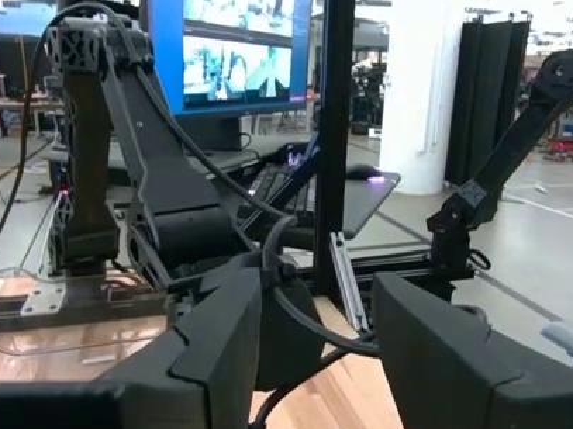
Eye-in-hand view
**Which of the surface at <180, 356> and the surface at <247, 132> is at the greater distance from the camera? Use a full sentence.**
Out of the surface at <180, 356> and the surface at <247, 132>, the one further from the camera is the surface at <247, 132>.

**Is the distance from the camera to the surface at <69, 310> greater than the distance to the surface at <279, 148>?**
no

**In this photo, does the surface at <413, 265> lie less than 100 centimetres from the point the shot was taken from?**
yes

